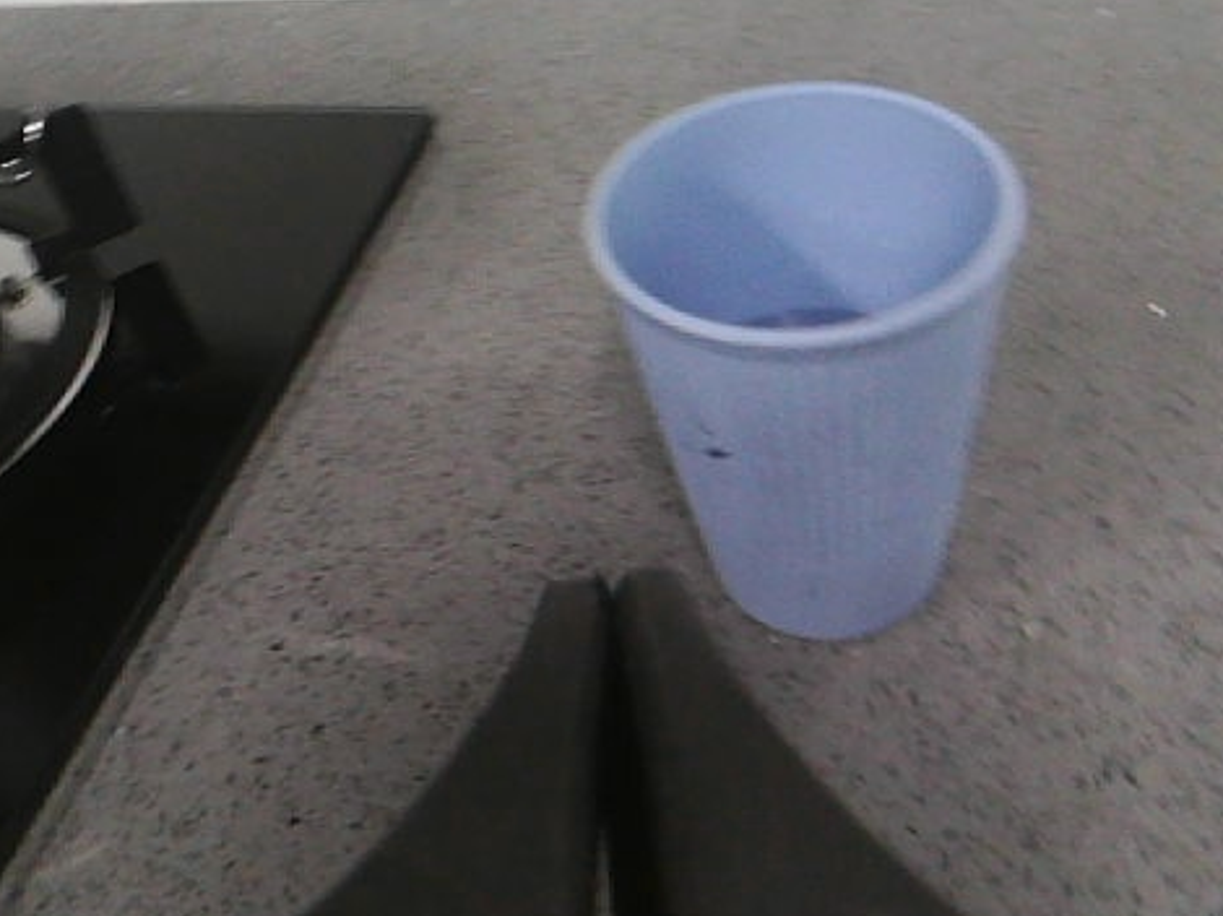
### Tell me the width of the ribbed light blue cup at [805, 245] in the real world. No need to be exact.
7 centimetres

